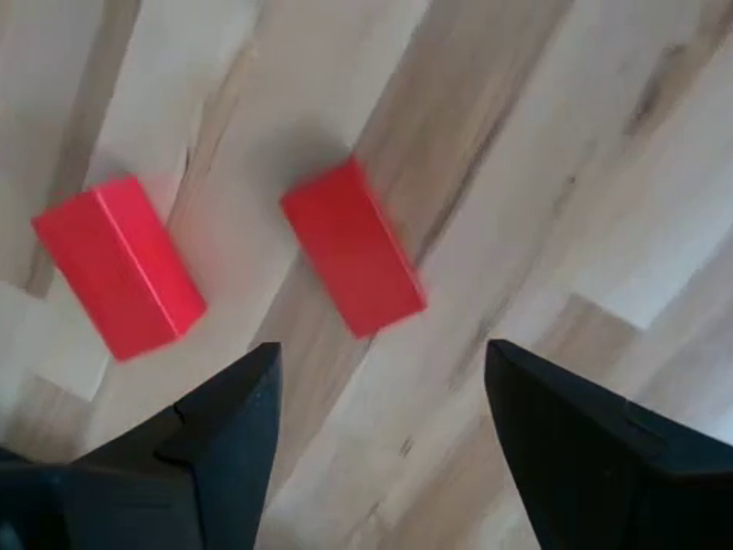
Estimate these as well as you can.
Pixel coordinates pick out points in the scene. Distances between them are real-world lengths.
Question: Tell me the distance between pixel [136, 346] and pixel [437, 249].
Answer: 11.8 centimetres

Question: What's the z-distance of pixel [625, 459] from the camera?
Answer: 6.2 centimetres

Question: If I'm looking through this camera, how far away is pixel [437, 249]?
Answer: 19.1 centimetres

